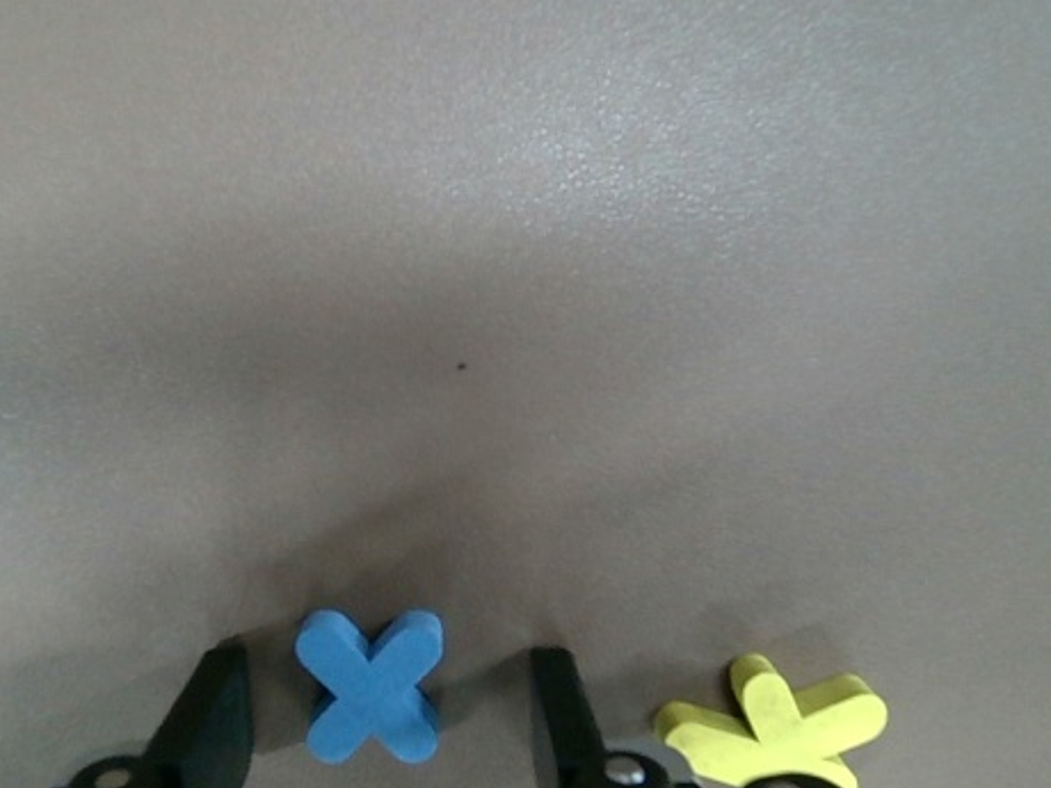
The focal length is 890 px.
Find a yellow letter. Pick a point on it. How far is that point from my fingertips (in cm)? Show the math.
Where the fingertips would meet: at (385, 690), depth ≈ 16.4 cm
Yellow letter: at (775, 722), depth ≈ 14.5 cm
Ahead = object depth - fingertip depth = 14.5 - 16.4 = -1.9 cm
Right of the fingertips ≈ 6.6 cm
Down from the fingertips ≈ -0.1 cm
Straight-line distance = √(ahead² + right² + down²) = √((-1.9)² + 6.6² + (-0.1)²) = 6.9 cm
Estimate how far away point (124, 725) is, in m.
0.153
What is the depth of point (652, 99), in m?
0.139
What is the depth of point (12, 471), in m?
0.148
